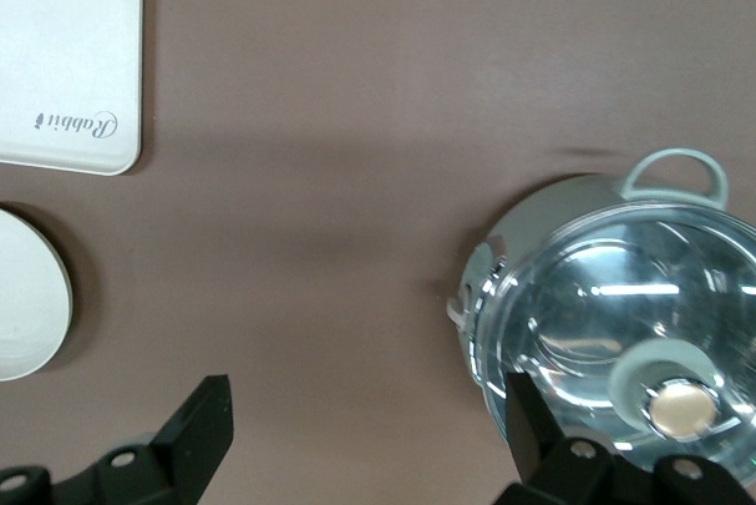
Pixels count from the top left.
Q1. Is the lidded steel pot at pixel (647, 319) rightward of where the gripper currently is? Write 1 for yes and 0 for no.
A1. 1

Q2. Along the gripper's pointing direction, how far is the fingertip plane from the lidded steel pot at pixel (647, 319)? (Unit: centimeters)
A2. 24.1 cm

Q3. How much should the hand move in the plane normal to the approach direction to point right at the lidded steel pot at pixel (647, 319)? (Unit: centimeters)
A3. 22.6 cm right and 6.6 cm down

